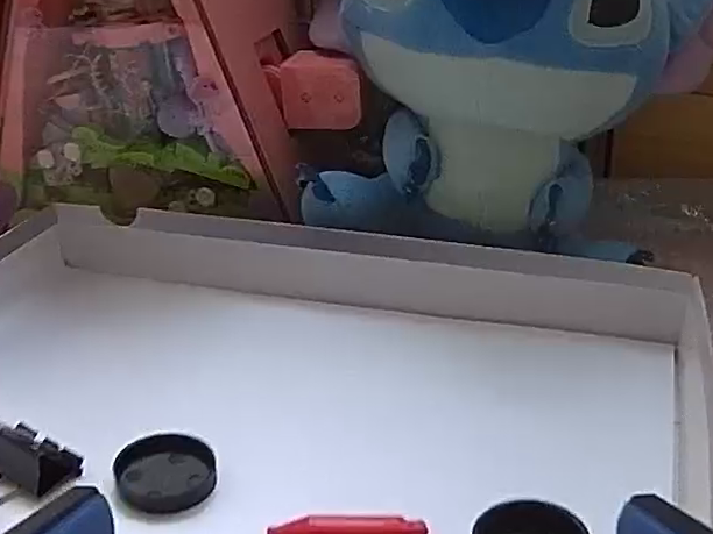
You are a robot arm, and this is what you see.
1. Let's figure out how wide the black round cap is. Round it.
3 cm.
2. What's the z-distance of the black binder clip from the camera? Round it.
26 cm.
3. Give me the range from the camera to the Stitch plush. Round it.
34 cm.
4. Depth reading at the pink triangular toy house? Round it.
40 cm.
